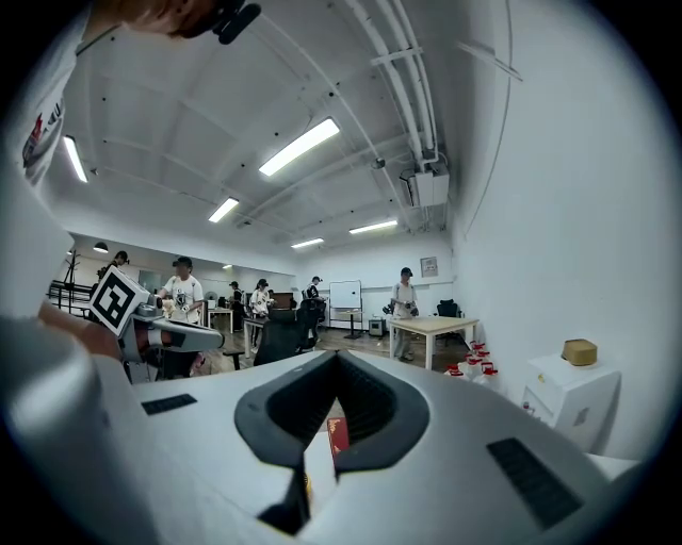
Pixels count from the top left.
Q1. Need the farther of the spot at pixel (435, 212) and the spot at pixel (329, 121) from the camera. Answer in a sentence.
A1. Between the spot at pixel (435, 212) and the spot at pixel (329, 121), the greater distance from the camera belongs to the spot at pixel (435, 212).

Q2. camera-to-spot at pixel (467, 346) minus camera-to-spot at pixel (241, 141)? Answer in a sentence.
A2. From the camera, the spot at pixel (467, 346) is more distant than the spot at pixel (241, 141) by 0.61 metres.

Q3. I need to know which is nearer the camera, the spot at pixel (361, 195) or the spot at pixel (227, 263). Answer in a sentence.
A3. When the spot at pixel (361, 195) and the spot at pixel (227, 263) are compared by distance to the camera, the closer is the spot at pixel (361, 195).

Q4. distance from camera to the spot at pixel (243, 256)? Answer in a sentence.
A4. As far as I can tell, the spot at pixel (243, 256) is 4.94 metres from the camera.

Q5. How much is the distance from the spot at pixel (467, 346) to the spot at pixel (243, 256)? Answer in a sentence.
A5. Measured point to point, the spot at pixel (467, 346) and the spot at pixel (243, 256) are 6.63 metres apart.

